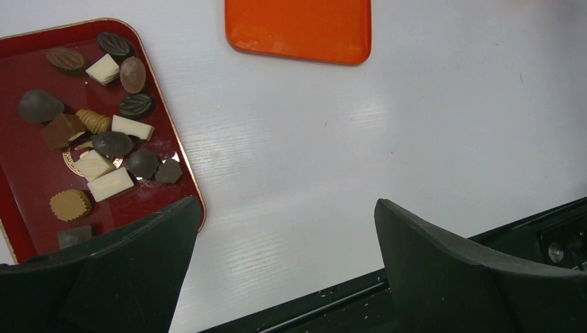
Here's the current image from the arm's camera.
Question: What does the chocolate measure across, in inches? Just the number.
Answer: 0.8

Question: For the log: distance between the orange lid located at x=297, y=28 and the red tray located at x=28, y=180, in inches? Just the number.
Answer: 13.0

